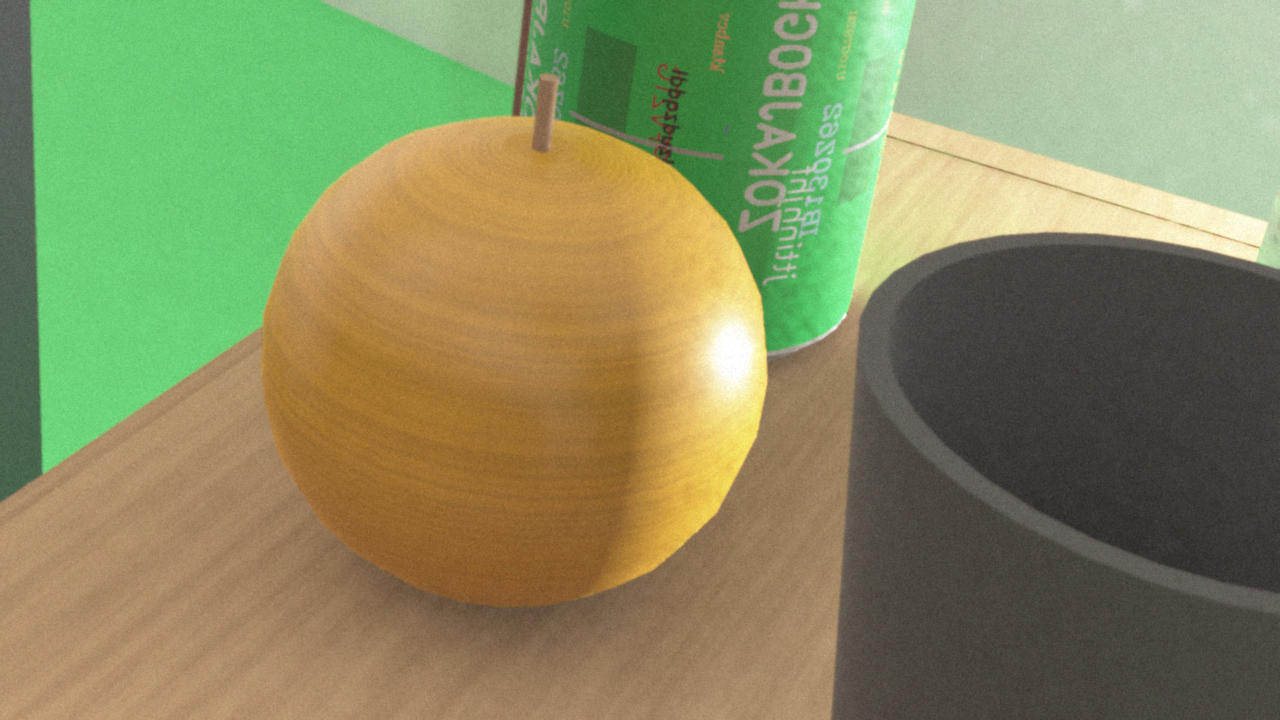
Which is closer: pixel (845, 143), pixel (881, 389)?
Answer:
Pixel (881, 389).
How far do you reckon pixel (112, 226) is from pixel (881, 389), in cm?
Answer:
300 cm.
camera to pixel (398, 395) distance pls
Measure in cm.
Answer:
24 cm.
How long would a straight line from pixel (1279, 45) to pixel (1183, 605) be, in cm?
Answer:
282 cm.
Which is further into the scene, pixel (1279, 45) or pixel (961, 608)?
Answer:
Pixel (1279, 45).
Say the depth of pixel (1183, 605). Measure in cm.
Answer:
16 cm.
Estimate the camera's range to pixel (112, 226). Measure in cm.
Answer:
304 cm.
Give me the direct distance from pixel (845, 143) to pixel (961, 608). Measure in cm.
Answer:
16 cm.
